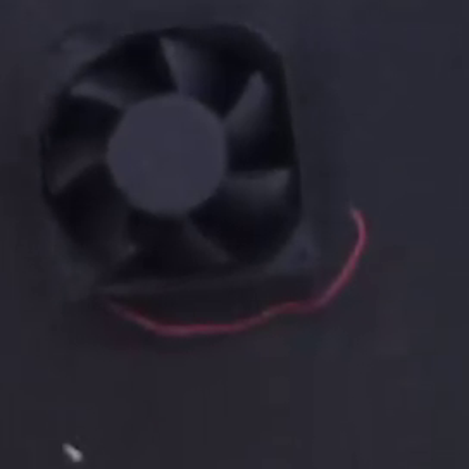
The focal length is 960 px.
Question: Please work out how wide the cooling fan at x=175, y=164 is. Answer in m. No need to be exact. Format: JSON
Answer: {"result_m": 0.09}

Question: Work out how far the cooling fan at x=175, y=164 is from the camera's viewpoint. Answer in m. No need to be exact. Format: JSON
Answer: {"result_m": 0.33}

